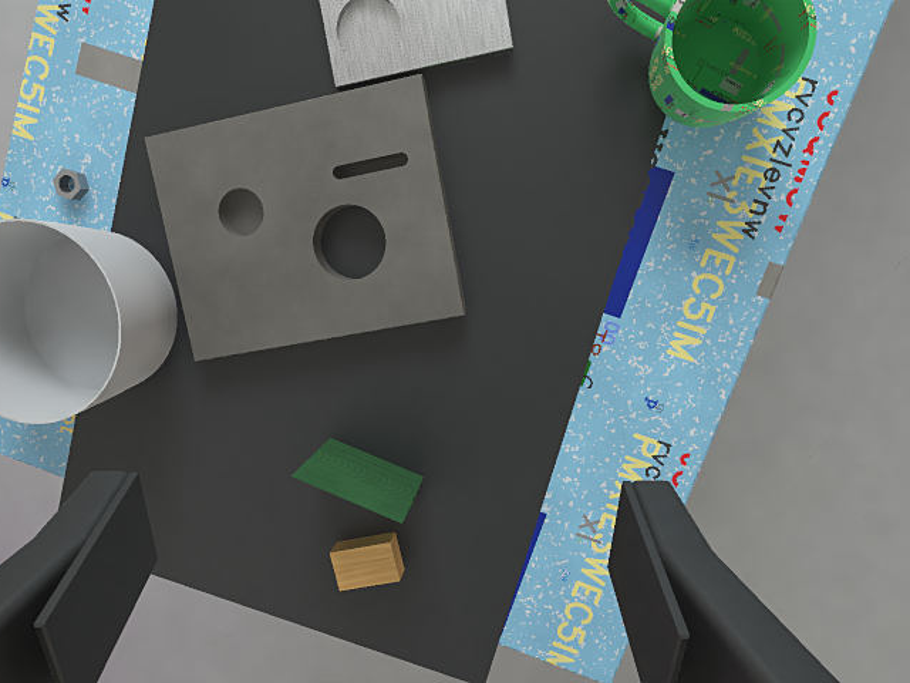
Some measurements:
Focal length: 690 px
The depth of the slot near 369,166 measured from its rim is 16mm.
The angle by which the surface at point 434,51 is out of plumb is 90°.
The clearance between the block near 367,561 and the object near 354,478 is 23mm.
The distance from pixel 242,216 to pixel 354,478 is 197mm.
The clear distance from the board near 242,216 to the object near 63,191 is 60mm.
